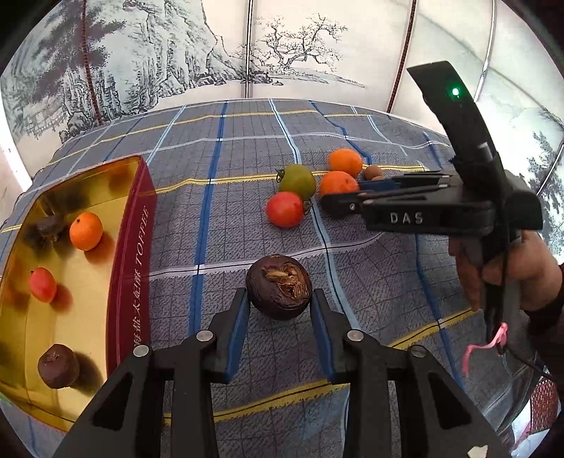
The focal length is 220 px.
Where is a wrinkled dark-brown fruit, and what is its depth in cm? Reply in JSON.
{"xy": [279, 283], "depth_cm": 10.8}
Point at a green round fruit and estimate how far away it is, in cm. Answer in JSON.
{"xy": [294, 178], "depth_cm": 19.1}
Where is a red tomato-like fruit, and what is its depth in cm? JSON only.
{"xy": [284, 207], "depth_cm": 17.4}
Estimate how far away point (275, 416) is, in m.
0.08
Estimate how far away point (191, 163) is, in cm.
24.6
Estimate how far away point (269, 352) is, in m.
0.13
